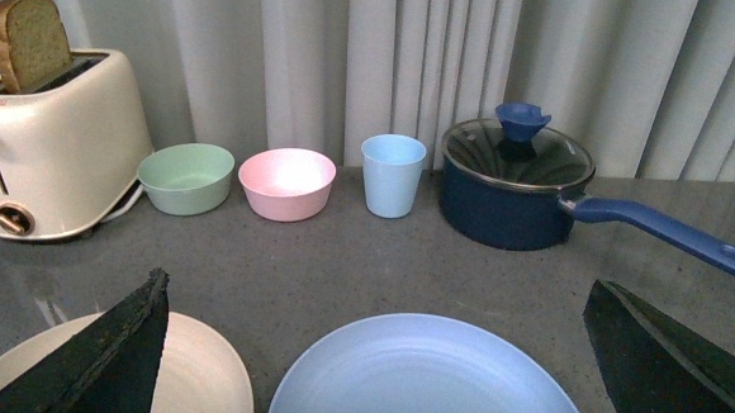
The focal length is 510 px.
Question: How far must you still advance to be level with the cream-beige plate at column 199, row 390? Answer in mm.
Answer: ~179 mm

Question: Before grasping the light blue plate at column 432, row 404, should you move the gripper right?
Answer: yes

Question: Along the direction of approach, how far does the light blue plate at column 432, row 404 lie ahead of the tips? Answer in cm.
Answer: ~17.3 cm

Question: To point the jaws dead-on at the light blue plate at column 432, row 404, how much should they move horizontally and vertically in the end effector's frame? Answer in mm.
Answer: 68 mm right / 273 mm down

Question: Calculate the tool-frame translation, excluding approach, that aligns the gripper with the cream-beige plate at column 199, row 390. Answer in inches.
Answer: 4.4 in left / 10.5 in down

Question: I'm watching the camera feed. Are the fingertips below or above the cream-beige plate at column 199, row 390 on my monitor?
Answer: above

